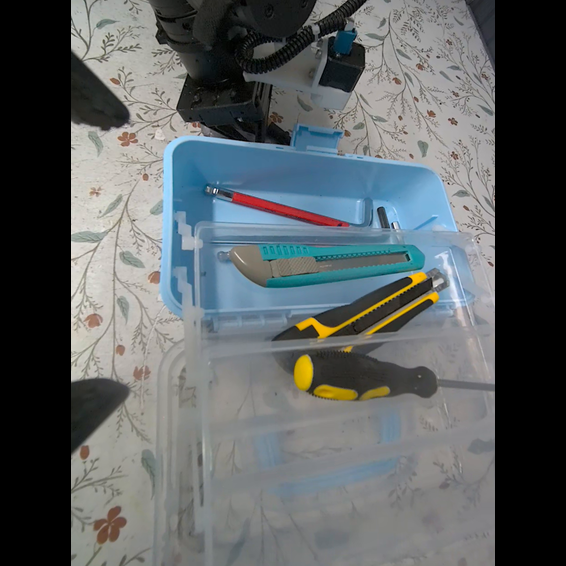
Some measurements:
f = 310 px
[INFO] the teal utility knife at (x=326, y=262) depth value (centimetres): 23.9
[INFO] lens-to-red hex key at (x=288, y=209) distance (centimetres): 33.2
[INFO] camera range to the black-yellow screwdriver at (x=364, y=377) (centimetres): 17.2
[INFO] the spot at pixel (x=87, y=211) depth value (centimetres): 28.1
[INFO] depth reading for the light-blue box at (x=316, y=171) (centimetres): 32.2
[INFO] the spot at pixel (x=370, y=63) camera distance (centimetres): 46.0
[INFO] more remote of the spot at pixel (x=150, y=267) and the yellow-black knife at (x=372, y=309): spot at pixel (x=150, y=267)
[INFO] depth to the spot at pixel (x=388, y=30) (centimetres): 50.2
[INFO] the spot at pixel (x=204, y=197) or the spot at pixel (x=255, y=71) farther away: spot at pixel (x=204, y=197)
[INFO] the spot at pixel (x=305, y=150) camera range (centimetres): 29.4
